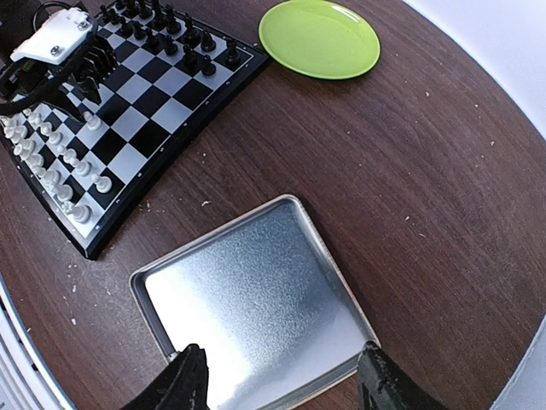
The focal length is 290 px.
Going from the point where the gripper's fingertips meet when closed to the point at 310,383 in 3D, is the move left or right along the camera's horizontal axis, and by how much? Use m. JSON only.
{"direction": "right", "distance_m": 0.027}

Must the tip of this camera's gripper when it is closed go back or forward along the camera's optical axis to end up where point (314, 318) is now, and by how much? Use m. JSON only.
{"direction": "forward", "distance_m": 0.144}

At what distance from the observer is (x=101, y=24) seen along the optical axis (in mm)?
303

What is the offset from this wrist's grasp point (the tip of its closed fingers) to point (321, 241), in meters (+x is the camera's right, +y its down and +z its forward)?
(0.036, -0.022, 0.154)

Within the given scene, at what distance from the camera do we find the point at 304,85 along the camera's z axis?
30.4 cm

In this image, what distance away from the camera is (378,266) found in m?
0.254

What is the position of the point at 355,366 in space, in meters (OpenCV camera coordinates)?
(0.068, 0.143, 0.221)

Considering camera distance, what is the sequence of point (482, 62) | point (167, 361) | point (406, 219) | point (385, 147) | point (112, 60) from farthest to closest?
point (482, 62), point (385, 147), point (406, 219), point (167, 361), point (112, 60)

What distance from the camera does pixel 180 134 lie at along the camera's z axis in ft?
0.854

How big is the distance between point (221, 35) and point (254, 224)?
0.228 metres

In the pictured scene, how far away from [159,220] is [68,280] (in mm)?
117

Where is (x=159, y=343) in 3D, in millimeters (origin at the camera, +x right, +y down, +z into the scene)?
(-103, 123, 218)

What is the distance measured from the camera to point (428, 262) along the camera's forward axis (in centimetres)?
25.8

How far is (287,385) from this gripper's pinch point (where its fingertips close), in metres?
0.164

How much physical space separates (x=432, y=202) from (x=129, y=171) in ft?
1.003

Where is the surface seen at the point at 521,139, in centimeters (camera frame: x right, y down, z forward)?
(36.5, -9.4, 31.8)

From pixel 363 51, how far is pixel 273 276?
284 millimetres

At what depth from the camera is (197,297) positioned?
0.770 ft

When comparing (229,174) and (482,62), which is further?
(482,62)

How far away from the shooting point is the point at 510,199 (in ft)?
0.942

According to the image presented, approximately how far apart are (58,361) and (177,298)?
157 millimetres

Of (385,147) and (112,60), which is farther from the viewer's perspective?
(385,147)

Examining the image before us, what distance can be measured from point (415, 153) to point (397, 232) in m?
0.094

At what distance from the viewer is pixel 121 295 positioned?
0.755 feet

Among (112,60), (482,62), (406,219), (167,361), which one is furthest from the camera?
(482,62)

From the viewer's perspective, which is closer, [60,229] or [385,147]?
[60,229]

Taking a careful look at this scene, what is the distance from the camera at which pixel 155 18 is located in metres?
0.296
